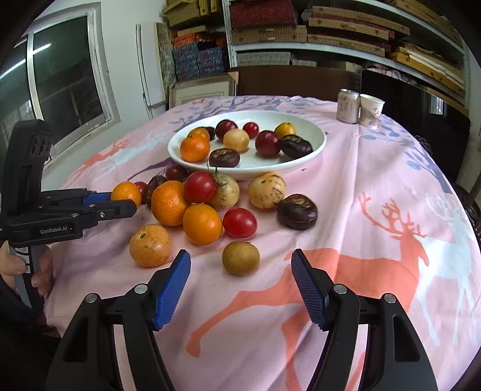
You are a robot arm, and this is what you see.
Width across the small orange near (201, 222), please.
About 36 millimetres across.

Please tell me the depth of the plate as seen from the camera.
Around 366 millimetres.

